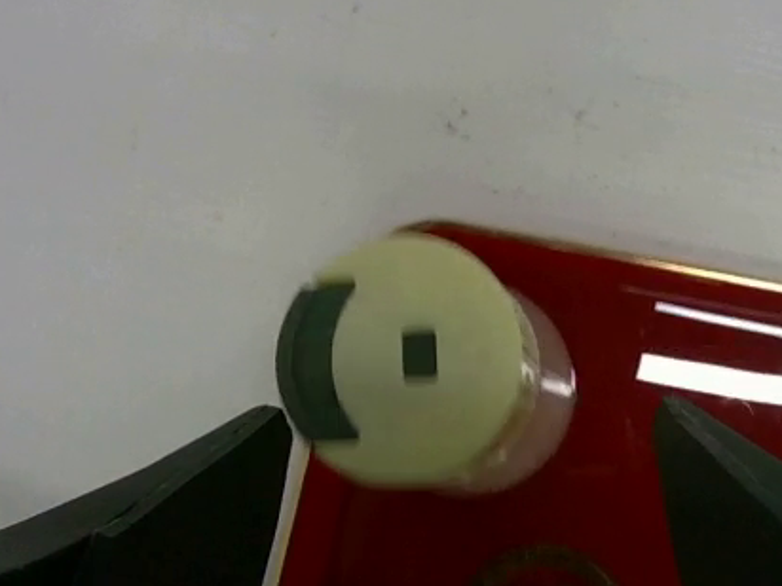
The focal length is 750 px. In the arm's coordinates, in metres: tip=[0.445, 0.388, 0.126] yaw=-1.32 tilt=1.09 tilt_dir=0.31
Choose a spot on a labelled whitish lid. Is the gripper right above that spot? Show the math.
Labelled whitish lid: at (401, 346)
Going straight down, the gripper lands at: (469, 420)
Error right in the image ≈ -0.010 m
Error up in the image ≈ 0.013 m
Image right, in the arm's axes = (cos(yaw), sin(yaw)) = (cos(-1.32), sin(-1.32)) = (0.248, -0.969)
Image up, in the arm's axes = (-sin(yaw), cos(yaw)) = (0.969, 0.248)
Move = error right × image right + error up × image up = -0.010 × (0.248, -0.969) + 0.013 × (0.969, 0.248) = (0.010, 0.013) m
Goal = tip + move = (0.445, 0.388) + (0.010, 0.013) = (0.455, 0.401) m
Length of the move = √(0.010² + 0.013²) = 0.016 m
Lined up (within 0.02 m)? 0.016 < 0.02, so yes
